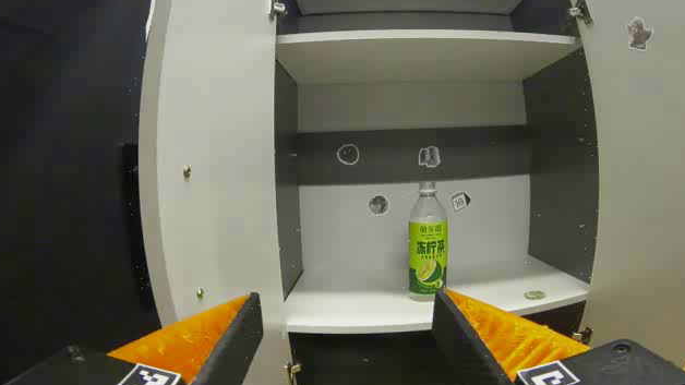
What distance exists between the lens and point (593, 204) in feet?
1.38

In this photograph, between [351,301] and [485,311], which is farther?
[351,301]

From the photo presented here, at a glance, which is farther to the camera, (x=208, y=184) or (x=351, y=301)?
(x=351, y=301)

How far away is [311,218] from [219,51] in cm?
48.3

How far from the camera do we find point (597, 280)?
0.39 metres

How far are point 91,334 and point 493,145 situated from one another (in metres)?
0.99

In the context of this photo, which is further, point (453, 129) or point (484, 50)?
point (453, 129)

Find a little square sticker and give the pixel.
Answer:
(149, 381)

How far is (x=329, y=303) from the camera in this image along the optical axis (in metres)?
0.54

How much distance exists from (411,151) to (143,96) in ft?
1.82

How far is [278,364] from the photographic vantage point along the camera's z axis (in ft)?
1.27

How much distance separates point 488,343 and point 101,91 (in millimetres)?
790

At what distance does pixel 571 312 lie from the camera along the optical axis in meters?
0.45

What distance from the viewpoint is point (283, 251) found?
517 mm

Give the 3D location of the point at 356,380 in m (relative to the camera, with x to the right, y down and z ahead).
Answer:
(0.027, 0.471, 0.654)

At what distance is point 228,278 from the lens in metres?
0.26

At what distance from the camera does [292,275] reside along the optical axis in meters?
0.60

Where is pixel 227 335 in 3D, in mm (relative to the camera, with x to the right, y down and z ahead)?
(-45, 66, 121)
